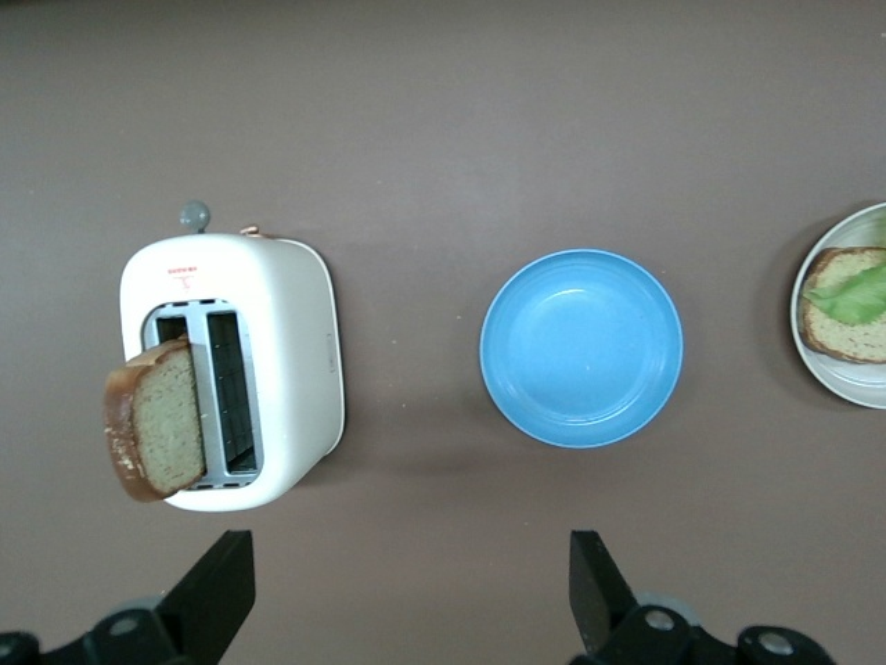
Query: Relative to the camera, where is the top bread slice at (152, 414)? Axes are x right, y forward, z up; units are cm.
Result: [-20.2, 36.5, -5.3]
